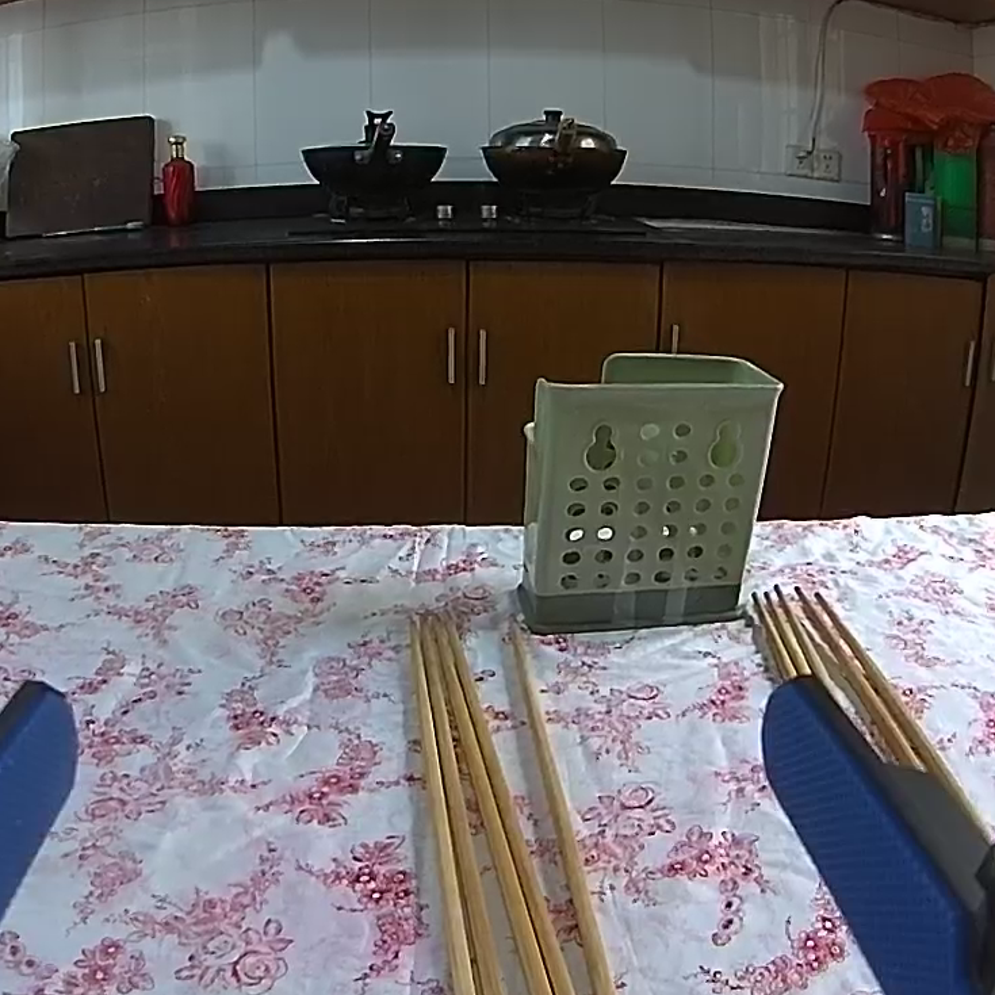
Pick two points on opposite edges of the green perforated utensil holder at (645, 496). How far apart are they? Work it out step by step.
True size ≈ 15.1 cm
Opposite edges: (638, 629), (659, 354)
Size in pixels = √((659 - 638)² + (629 - 354)²) = 276 px
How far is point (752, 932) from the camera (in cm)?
23.3
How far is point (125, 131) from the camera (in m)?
1.843
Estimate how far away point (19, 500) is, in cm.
160.3
